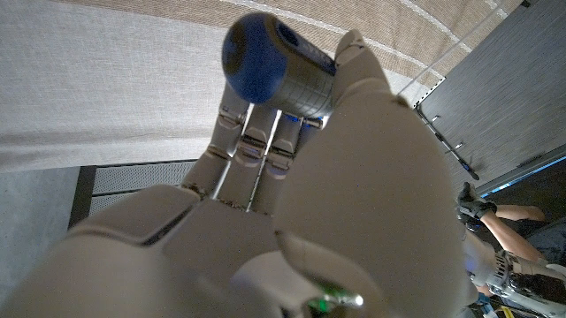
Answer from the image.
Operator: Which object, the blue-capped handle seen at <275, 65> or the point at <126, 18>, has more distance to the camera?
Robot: The point at <126, 18>
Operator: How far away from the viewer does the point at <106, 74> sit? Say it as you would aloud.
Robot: Seventeen inches
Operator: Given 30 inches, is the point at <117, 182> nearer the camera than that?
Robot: Nope
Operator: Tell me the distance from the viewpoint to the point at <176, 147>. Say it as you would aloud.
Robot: Twenty-six inches
